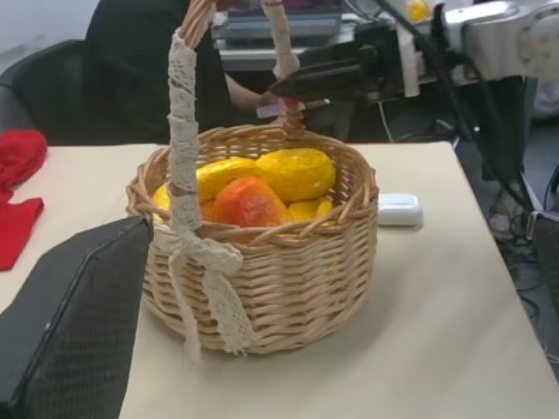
[request] The spot at (525,75) vs the spot at (215,137): is the first one farther from the camera?
[reply] no
[request] Which is the closer of the two, the spot at (89,249) or the spot at (531,74)?
[reply] spot at (89,249)
